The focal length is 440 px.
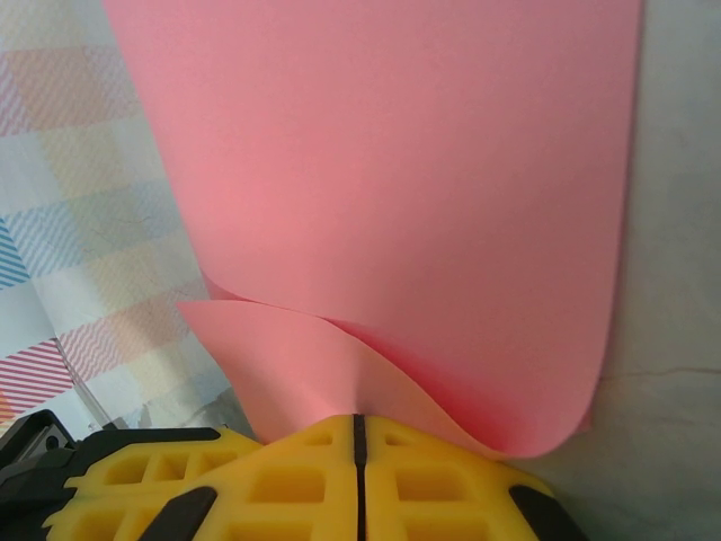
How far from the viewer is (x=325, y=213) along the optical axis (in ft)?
0.250

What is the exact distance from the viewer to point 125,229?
16.8 centimetres

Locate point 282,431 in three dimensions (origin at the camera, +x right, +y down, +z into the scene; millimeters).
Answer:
(-21, 45, 125)

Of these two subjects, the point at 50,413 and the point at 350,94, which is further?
the point at 50,413

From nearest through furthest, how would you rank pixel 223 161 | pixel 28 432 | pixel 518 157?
pixel 518 157, pixel 223 161, pixel 28 432

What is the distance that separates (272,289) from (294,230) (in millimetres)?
21

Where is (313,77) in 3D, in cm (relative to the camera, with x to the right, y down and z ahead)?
(-0.6, -2.9, 6.6)

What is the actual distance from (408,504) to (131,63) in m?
0.119

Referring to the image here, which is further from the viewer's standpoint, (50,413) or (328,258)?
(50,413)

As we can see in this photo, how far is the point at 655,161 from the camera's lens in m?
0.040

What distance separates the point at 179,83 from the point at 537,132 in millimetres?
82

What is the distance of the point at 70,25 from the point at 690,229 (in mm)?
164

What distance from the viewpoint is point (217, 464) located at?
0.126 metres

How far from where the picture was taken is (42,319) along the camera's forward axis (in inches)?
21.22

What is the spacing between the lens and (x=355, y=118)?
0.063m

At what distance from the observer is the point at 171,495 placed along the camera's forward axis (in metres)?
0.112

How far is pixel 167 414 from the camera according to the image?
24.2cm

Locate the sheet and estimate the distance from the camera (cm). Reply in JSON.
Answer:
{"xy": [394, 169], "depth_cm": 6.2}
